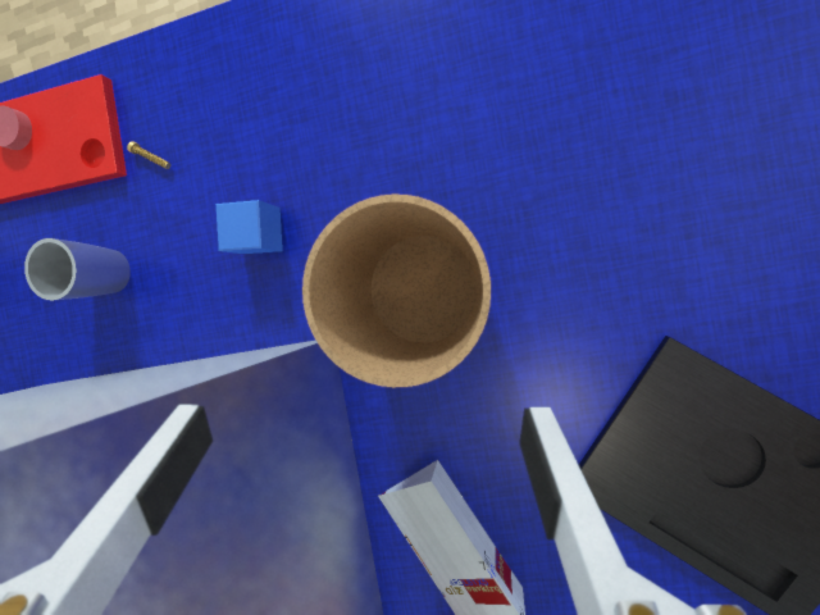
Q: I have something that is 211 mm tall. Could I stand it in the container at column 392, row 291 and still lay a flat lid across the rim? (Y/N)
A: N.
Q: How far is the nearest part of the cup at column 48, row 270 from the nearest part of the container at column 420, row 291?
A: About 204 mm.
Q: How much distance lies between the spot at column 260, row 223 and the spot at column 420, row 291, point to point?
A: About 125 mm.
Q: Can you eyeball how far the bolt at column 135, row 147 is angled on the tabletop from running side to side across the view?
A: About 27°.
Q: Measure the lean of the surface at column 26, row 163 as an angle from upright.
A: About 90°.
